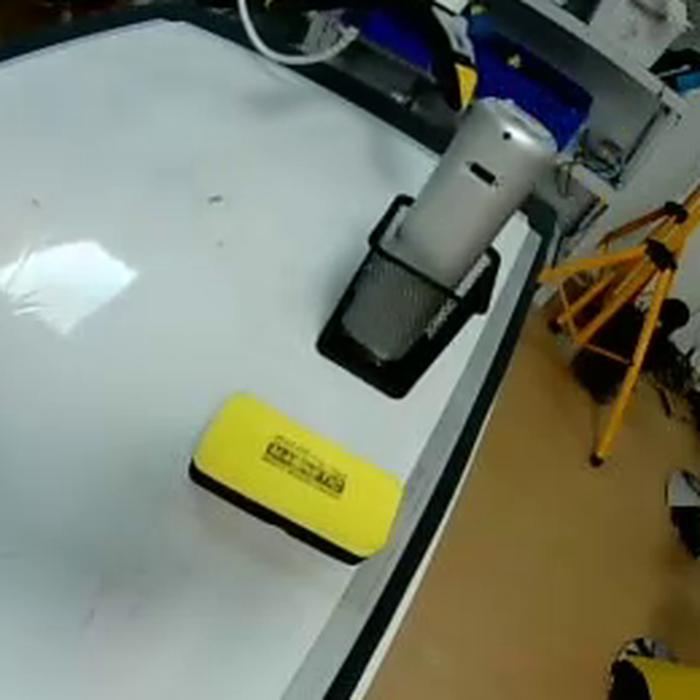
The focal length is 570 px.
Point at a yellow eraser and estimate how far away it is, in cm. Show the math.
Location: (262, 461)
Edges: (205, 429), (389, 531)
Span in the image = sqrt((389 - 205)^2 + (531 - 429)^2) = 210 px
Actual span ≈ 11.0 cm
Distance = focal length * actual span / span in the image = 570 * 11.0 / 210 = 29.9 cm
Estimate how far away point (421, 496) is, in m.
0.35
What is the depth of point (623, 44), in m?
1.23
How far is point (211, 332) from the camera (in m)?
0.36
